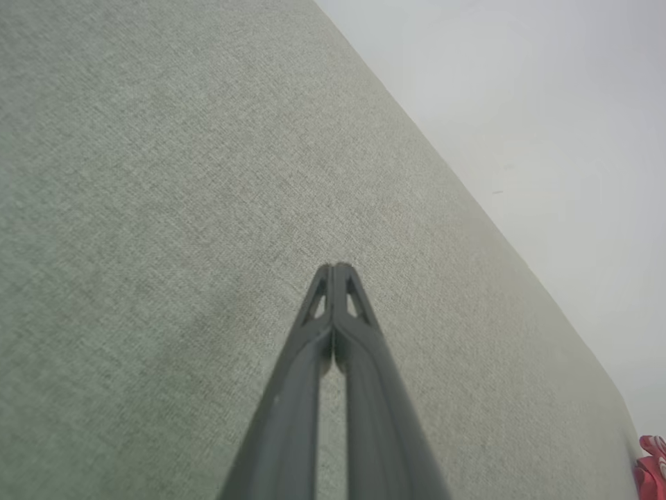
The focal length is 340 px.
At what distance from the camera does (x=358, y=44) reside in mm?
532

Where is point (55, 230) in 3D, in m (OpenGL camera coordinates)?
(-0.096, 0.007, -0.113)

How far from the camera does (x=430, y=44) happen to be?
51.1 cm

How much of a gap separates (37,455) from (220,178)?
12.4cm

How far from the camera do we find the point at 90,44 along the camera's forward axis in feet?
0.483

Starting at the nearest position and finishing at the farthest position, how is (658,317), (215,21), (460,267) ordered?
(215,21) < (460,267) < (658,317)

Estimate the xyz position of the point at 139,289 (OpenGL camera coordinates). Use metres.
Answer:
(-0.072, -0.015, -0.122)

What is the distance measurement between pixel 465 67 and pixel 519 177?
0.205 meters

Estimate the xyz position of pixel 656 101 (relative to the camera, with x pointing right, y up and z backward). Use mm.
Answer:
(464, 214, -469)

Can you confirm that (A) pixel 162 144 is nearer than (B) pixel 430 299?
Yes

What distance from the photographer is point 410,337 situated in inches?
8.07

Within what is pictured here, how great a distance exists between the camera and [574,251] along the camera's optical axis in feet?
2.066

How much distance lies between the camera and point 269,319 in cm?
15.1

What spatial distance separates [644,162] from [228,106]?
0.641 meters

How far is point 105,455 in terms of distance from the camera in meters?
0.101

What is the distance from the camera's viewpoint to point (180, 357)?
0.123 meters

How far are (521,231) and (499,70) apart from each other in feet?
0.953

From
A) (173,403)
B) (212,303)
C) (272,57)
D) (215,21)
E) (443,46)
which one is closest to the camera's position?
(173,403)

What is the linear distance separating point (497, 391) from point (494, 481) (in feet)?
0.202

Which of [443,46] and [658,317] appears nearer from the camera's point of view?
[443,46]

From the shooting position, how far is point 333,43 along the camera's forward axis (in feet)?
1.133

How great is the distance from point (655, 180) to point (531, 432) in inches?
20.40

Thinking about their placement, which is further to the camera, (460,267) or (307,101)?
(460,267)
